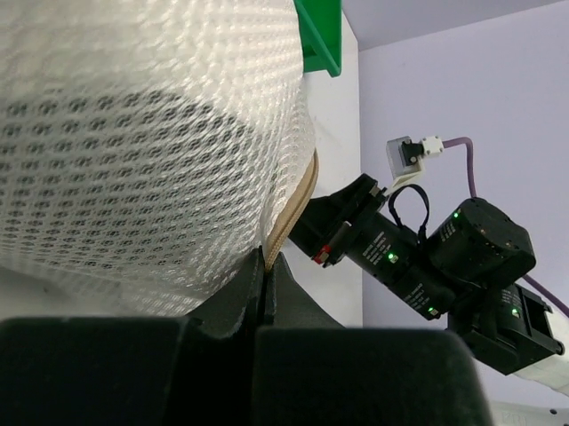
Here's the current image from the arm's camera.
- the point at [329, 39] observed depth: 19 inches
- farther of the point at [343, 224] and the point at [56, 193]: the point at [343, 224]
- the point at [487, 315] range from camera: 12 inches
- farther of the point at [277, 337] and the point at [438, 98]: the point at [438, 98]
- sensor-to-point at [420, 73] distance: 32 inches
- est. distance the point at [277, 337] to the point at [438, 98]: 35 inches
